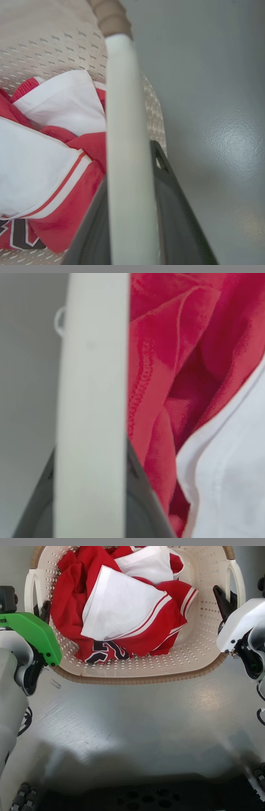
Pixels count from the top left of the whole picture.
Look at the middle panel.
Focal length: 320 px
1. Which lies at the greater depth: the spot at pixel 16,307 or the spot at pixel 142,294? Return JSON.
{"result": "spot at pixel 16,307"}
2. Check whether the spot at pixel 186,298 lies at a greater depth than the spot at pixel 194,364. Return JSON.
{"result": false}
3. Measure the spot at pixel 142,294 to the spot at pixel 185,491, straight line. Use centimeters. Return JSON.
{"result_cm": 8.1}
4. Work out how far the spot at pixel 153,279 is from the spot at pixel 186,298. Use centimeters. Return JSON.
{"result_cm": 2.3}
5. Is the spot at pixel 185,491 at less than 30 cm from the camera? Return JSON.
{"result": true}
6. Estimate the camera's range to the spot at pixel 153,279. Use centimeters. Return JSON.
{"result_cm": 12.7}
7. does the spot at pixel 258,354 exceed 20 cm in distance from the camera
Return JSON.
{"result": false}
